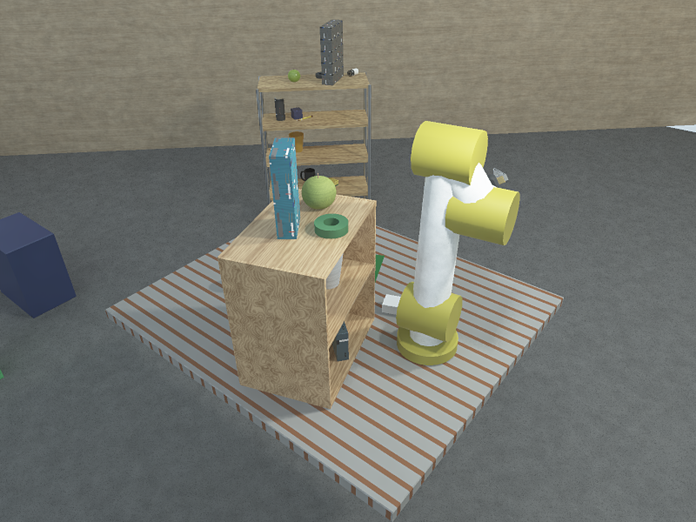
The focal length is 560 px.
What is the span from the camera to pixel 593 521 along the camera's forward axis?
1.89m

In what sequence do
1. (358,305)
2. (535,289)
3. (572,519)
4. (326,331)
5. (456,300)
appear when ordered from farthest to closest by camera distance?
(572,519) > (535,289) > (358,305) > (456,300) > (326,331)

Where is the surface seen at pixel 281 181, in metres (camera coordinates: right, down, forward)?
(-0.123, -0.147, 1.038)

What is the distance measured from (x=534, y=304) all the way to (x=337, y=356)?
556mm

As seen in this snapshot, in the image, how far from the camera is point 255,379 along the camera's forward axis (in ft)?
4.00

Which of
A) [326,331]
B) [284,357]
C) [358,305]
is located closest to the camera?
[326,331]

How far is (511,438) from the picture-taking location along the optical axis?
2.17m

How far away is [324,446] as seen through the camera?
110.7cm

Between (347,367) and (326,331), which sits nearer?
(326,331)

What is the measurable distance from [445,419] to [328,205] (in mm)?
508

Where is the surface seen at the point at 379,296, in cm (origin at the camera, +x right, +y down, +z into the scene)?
(8.5, 9.5, 150.7)

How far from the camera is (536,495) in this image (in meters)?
1.97

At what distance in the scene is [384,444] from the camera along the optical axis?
1110 millimetres

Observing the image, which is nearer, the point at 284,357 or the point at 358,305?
the point at 284,357

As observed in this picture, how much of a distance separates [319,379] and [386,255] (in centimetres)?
61.1

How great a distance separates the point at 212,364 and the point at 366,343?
0.37 m

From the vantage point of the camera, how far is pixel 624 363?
2.50 m

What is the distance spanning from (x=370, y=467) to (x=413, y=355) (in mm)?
299

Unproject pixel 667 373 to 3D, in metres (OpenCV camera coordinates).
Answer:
(1.392, 0.491, 2.440)

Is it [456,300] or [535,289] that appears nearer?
[456,300]

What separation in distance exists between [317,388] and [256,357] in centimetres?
14.4

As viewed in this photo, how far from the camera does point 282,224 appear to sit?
3.578 feet

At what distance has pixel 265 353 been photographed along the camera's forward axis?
45.66 inches
